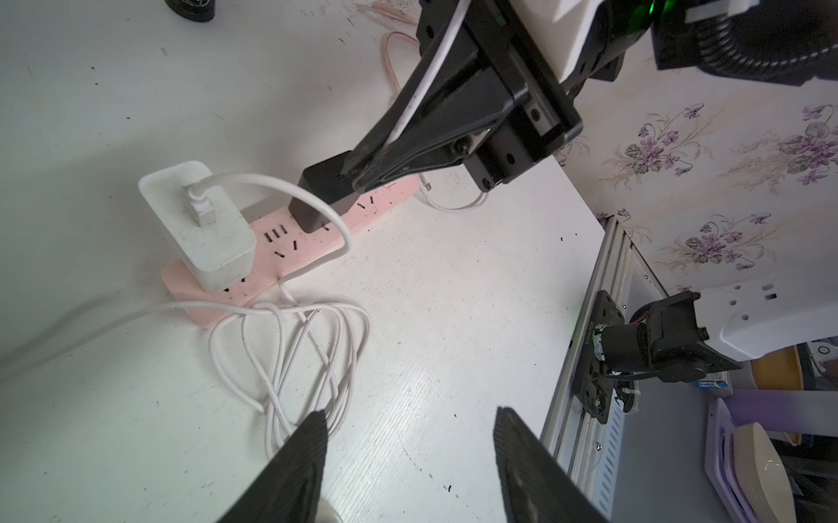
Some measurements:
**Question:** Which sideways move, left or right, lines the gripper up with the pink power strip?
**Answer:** left

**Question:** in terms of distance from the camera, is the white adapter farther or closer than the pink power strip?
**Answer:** closer

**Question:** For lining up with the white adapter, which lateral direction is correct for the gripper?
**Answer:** left

